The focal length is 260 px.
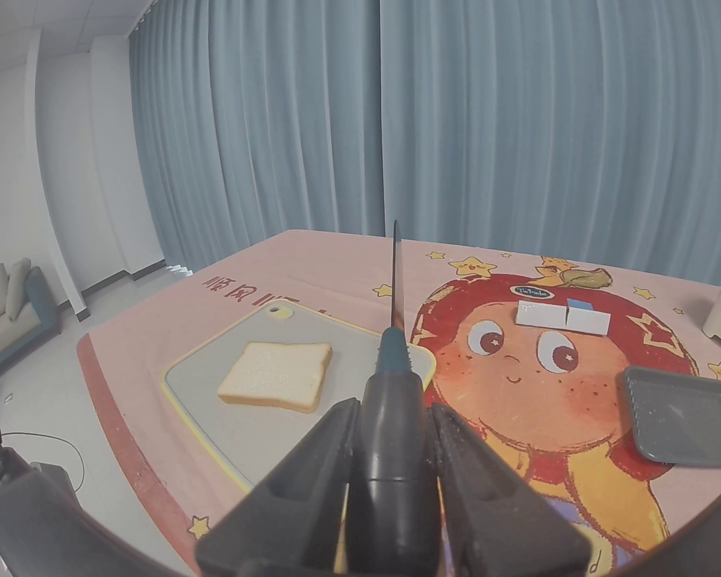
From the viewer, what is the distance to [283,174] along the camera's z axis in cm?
132.7

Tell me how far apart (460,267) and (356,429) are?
1.301 ft

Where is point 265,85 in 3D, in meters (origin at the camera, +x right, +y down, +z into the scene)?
(-0.519, -1.022, 1.079)

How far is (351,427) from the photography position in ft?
0.249

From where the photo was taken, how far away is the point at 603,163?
0.572m

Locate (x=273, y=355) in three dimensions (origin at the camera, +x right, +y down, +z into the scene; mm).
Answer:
(-90, 68, 260)

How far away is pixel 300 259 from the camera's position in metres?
0.525

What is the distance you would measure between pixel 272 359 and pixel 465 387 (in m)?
0.187

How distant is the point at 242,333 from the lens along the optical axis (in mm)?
317

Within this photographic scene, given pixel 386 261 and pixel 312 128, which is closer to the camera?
pixel 386 261

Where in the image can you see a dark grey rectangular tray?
(691,417)

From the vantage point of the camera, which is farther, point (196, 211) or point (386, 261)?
point (196, 211)

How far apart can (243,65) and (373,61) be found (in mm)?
850

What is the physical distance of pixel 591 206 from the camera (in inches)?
25.88

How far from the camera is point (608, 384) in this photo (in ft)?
0.559

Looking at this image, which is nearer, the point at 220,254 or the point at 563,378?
the point at 563,378

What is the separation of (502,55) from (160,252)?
3676 mm

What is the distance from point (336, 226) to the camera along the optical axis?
1.254m
